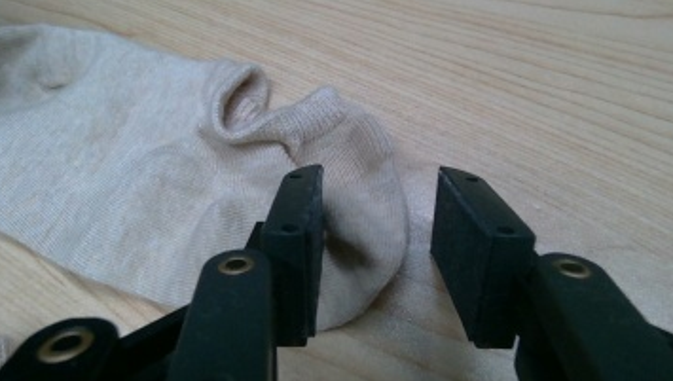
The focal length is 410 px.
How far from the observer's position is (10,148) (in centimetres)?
13.4

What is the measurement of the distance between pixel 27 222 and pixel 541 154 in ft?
0.487

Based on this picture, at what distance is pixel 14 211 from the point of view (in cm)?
11.9

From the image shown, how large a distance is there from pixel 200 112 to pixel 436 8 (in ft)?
0.317

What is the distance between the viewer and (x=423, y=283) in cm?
10.4

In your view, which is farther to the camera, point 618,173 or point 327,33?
point 327,33

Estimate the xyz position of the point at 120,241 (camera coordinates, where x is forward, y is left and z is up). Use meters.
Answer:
(0.106, 0.055, -0.013)

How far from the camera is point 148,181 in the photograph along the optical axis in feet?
0.376

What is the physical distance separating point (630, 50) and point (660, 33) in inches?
0.55

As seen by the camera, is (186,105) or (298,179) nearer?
(298,179)

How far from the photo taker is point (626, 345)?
50 millimetres

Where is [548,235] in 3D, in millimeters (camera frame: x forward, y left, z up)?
(108, -56, -12)

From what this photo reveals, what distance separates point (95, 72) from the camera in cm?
15.1

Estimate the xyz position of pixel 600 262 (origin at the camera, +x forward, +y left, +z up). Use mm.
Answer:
(102, -67, -18)

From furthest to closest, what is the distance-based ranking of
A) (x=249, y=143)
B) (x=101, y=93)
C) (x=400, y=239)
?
(x=101, y=93) → (x=249, y=143) → (x=400, y=239)

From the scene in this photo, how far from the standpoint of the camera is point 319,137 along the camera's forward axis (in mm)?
117

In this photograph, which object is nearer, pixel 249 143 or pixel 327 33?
pixel 249 143

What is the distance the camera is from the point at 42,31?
159 millimetres

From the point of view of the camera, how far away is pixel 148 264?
10.4 centimetres

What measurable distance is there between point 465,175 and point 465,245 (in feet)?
0.059

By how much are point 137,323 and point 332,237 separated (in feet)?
0.169

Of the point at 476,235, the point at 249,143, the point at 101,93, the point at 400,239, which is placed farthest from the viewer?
the point at 101,93
